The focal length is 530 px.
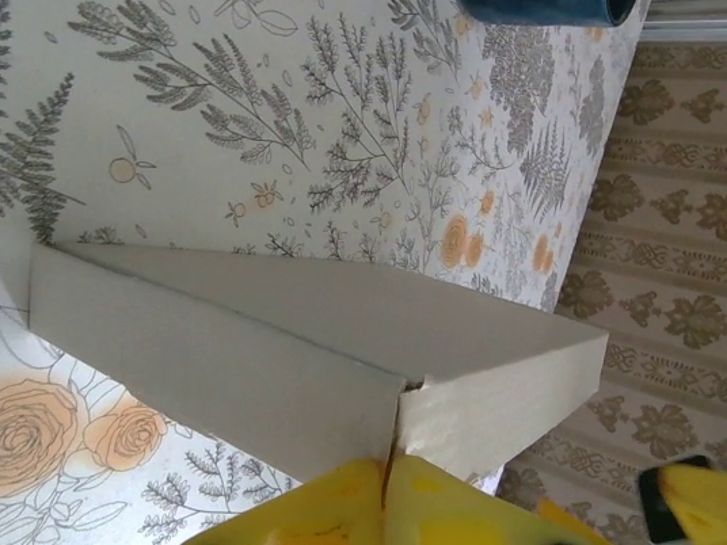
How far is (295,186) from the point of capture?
0.785 feet

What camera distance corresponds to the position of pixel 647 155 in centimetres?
71.6

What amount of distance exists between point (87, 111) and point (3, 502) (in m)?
0.125

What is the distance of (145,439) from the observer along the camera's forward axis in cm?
20.4

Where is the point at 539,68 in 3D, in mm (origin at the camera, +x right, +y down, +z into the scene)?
(146, -170, 442)

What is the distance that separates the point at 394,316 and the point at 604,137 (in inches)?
24.90

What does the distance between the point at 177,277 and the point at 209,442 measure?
0.391 feet

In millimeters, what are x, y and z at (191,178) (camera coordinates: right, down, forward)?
(-62, -34, 195)

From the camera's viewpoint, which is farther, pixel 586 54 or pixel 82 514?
pixel 586 54

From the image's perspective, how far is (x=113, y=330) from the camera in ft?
0.444

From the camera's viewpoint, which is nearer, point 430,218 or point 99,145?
point 99,145

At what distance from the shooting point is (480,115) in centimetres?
37.3

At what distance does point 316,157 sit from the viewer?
24.7 cm

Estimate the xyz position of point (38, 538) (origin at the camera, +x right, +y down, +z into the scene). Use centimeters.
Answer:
(-11.0, 9.1, 17.6)

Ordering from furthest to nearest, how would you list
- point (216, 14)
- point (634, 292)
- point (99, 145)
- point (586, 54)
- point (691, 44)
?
point (691, 44) → point (634, 292) → point (586, 54) → point (216, 14) → point (99, 145)

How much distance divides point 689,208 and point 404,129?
1.786ft

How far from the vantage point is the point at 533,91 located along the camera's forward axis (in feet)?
1.453

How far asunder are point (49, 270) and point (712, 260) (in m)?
0.718

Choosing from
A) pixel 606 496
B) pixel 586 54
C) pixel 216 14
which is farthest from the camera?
pixel 606 496

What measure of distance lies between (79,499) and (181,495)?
0.156 ft

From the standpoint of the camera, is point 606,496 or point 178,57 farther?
point 606,496

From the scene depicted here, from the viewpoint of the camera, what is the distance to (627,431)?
0.642m

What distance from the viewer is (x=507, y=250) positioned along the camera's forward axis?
0.481m
